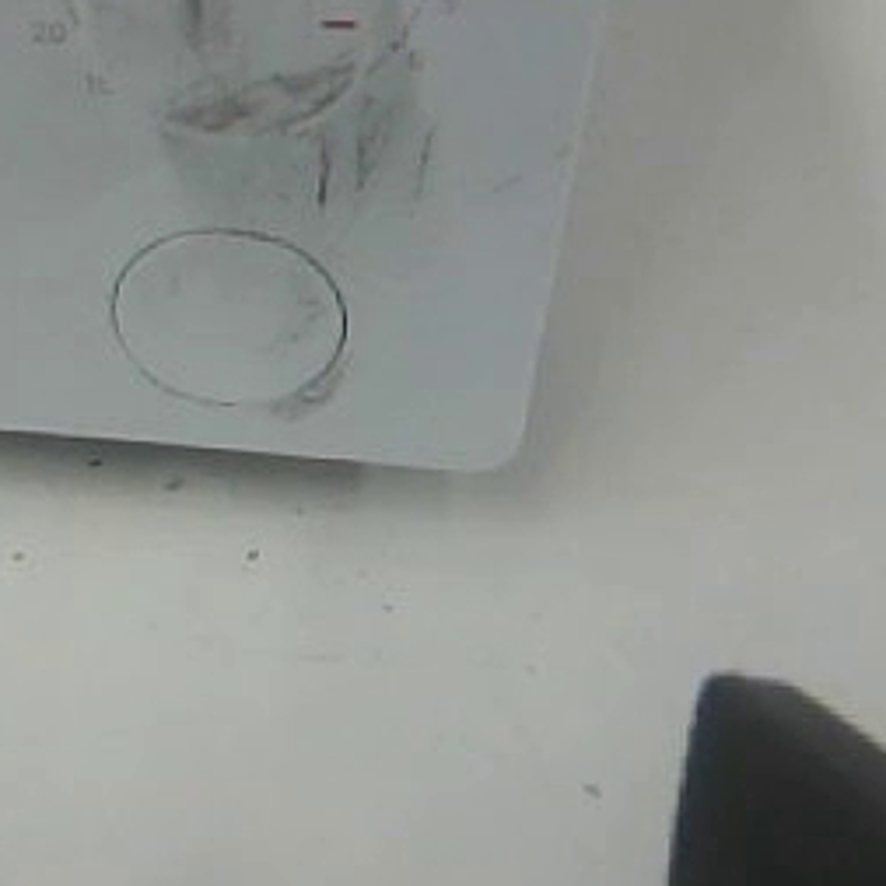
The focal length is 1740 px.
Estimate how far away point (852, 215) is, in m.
0.361
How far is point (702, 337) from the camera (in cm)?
33.2
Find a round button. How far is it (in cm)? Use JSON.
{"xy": [229, 320], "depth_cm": 26.4}
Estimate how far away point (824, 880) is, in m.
0.098
